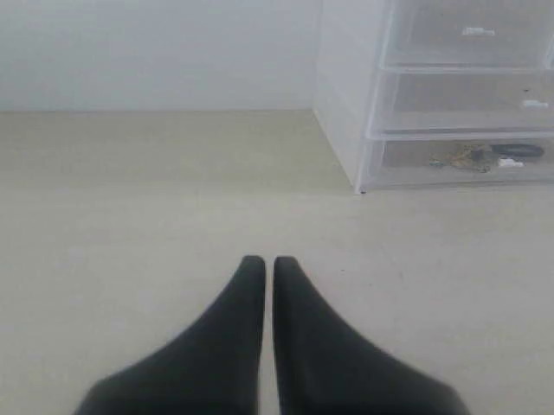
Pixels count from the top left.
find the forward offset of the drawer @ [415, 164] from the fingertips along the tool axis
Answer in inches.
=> 14.4 in
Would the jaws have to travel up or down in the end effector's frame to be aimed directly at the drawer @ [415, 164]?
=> down
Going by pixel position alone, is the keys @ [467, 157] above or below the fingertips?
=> above
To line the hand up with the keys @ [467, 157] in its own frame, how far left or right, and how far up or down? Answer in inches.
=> 8.6 in to the right; 2.6 in down
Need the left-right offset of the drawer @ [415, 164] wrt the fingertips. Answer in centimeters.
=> 15.9 cm to the right
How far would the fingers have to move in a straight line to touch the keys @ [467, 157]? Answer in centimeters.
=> 43.3 cm
